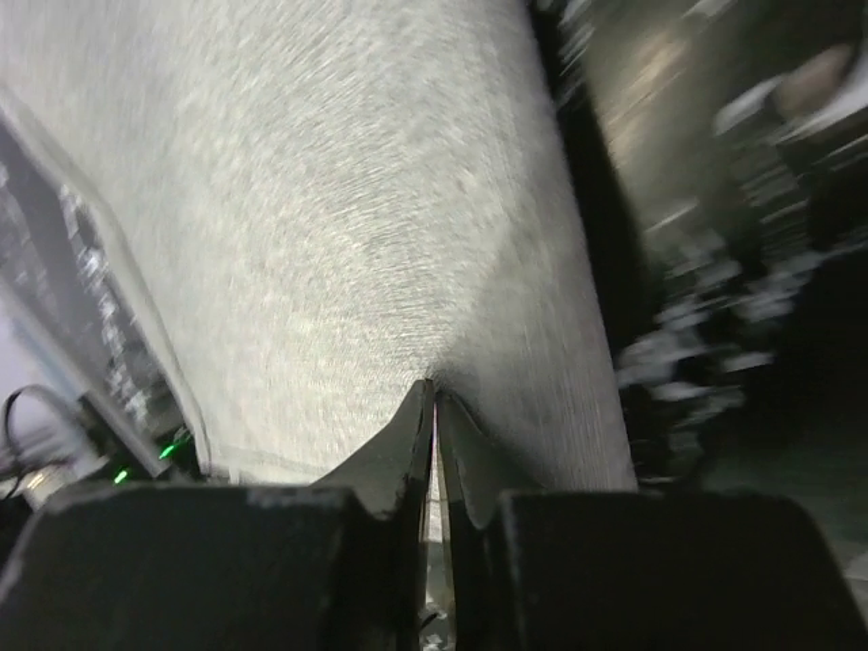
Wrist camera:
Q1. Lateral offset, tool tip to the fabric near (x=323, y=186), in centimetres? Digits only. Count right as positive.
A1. -3.0

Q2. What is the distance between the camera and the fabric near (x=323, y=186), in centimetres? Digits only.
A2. 14.5

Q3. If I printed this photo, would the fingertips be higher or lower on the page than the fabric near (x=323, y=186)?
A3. lower

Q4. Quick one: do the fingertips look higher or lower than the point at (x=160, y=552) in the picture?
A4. higher

